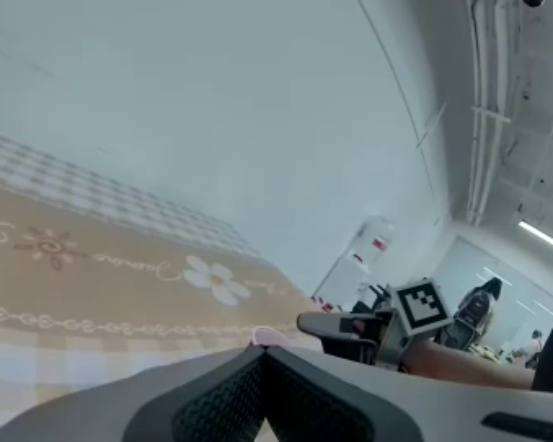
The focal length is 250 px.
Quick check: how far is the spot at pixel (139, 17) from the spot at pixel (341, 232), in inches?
73.5 in.

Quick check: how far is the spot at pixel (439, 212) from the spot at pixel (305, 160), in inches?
125.1 in.

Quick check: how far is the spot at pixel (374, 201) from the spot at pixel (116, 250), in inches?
80.3 in.

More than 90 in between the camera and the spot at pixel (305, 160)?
No.

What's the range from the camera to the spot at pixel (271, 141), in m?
1.178 m.

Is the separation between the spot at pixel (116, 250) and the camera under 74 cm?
Yes.

